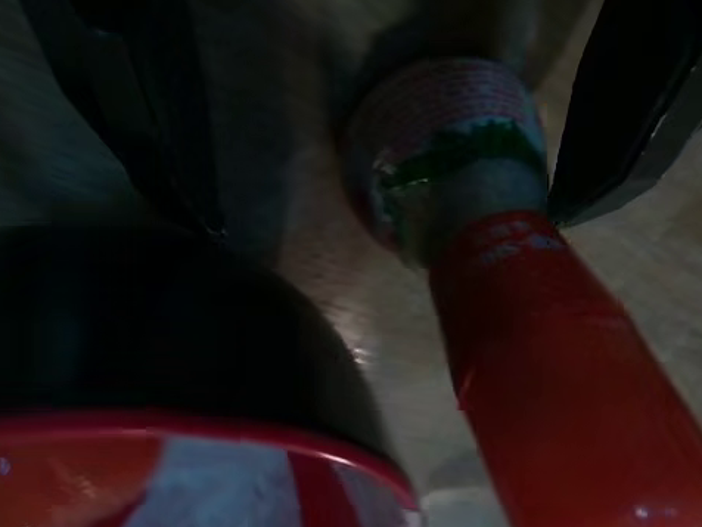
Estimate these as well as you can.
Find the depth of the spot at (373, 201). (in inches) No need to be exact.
around 4 inches
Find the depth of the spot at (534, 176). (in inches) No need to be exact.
around 4 inches
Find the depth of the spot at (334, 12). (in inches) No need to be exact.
around 4 inches
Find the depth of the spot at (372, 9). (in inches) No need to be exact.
around 4 inches
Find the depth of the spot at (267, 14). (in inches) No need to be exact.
around 4 inches
